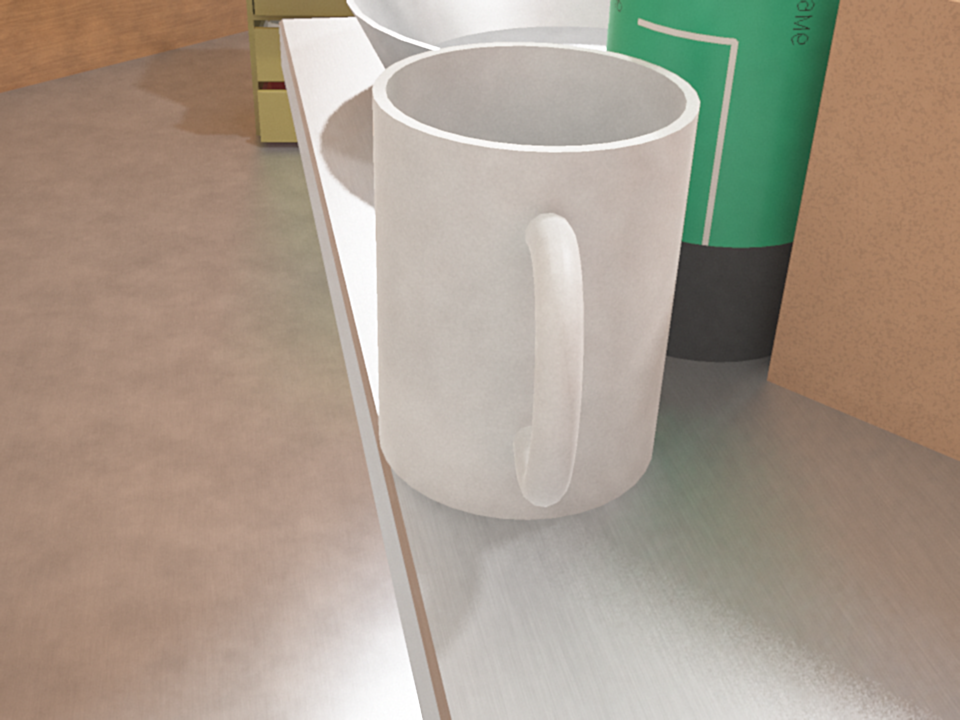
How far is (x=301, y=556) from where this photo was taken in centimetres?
126.8

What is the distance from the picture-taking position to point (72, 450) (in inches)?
55.82

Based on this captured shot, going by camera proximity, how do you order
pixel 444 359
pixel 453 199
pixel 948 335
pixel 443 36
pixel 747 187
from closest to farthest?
1. pixel 453 199
2. pixel 444 359
3. pixel 948 335
4. pixel 747 187
5. pixel 443 36

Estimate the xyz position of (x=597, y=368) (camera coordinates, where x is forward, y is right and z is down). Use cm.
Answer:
(27.4, 2.8, 0.2)

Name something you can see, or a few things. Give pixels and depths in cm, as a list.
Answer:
- mug (483, 275): 25.9 cm

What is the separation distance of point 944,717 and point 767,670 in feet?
0.121

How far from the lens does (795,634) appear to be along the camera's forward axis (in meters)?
0.262

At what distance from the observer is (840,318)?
328 mm

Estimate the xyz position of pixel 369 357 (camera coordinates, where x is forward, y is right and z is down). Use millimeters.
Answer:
(358, -34, -1)

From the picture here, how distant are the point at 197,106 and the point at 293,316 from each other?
0.938 meters

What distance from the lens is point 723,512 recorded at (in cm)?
29.9

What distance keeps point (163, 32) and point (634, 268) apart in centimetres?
270.8

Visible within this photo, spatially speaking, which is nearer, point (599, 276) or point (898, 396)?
point (599, 276)

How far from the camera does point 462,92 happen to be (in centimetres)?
30.6

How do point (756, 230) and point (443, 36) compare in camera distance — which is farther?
point (443, 36)

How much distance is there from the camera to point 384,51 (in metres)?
0.517

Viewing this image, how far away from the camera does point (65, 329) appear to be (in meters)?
1.661
